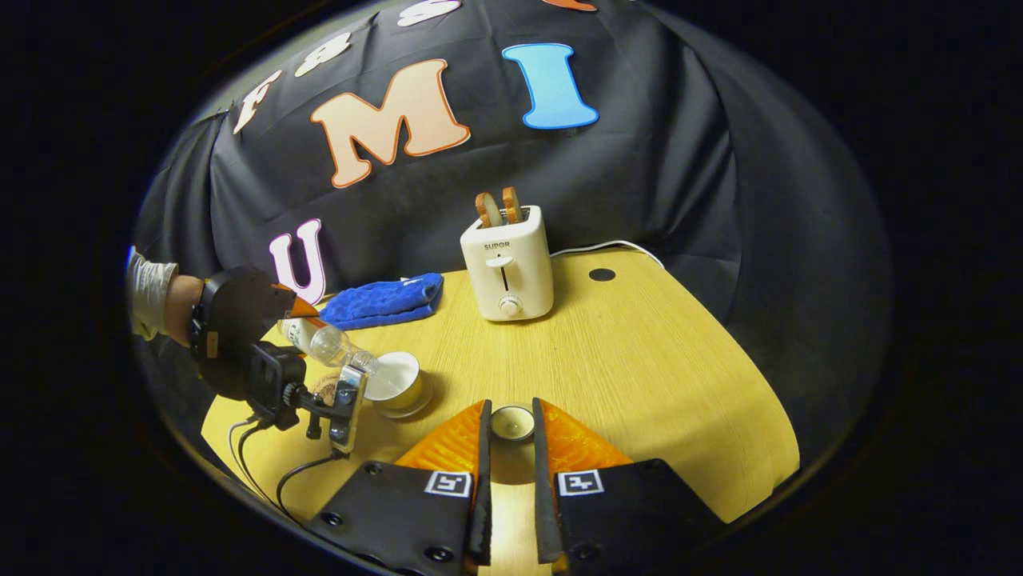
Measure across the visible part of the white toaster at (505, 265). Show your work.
Actual span ≈ 12.5 cm
Opposite edges: (468, 273), (549, 257)
Span in pixels = sqrt((549 - 468)^2 + (273 - 257)^2) = 83 px
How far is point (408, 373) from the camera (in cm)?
27.9
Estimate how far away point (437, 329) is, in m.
0.454
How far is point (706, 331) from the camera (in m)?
0.294
